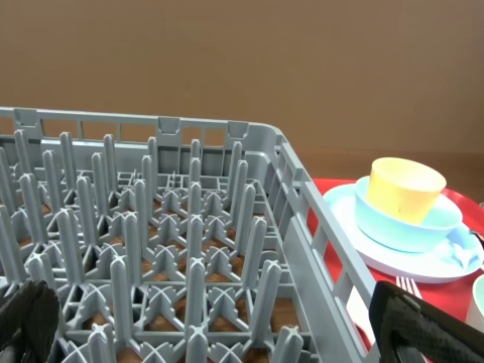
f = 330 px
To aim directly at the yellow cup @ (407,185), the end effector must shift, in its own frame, down.
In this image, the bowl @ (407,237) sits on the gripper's right.
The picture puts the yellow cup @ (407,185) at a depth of 13.0 inches.
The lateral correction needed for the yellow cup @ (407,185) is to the right.
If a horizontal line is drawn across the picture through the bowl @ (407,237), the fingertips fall below it.
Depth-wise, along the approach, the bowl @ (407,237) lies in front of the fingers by 8.2 inches.
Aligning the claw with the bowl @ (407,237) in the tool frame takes 7.9 inches right and 5.1 inches down.
